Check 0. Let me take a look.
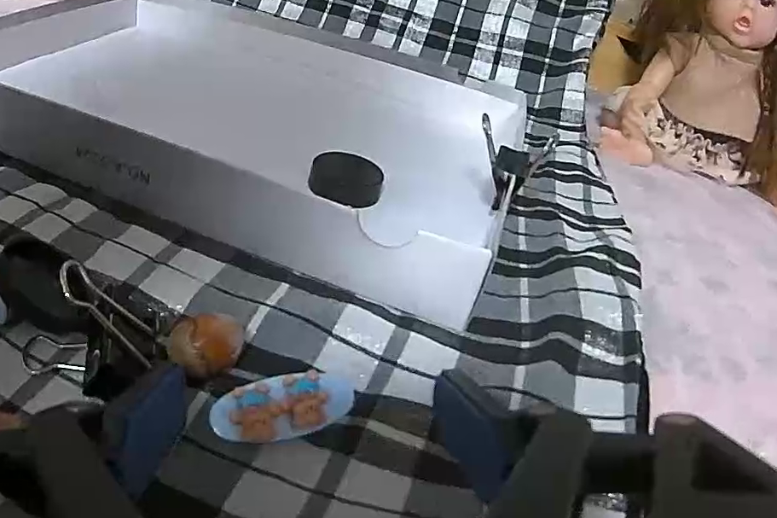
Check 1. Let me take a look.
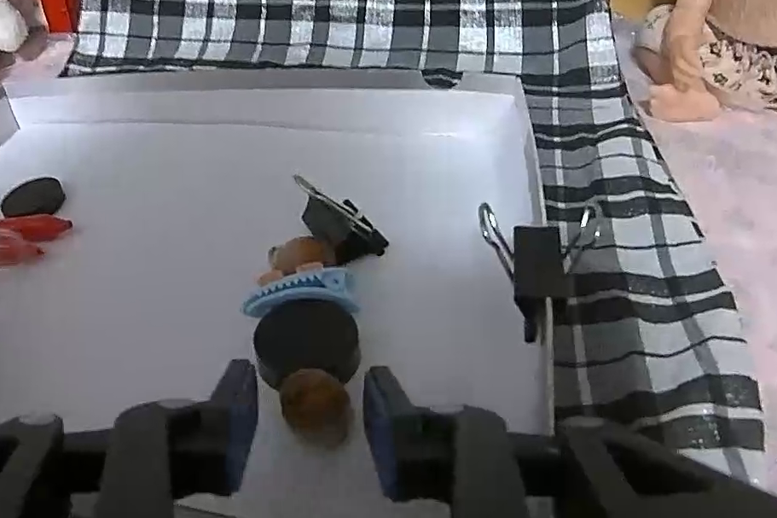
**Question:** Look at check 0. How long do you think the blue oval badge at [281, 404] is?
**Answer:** Measured end to end, the blue oval badge at [281, 404] is approximately 1.6 inches.

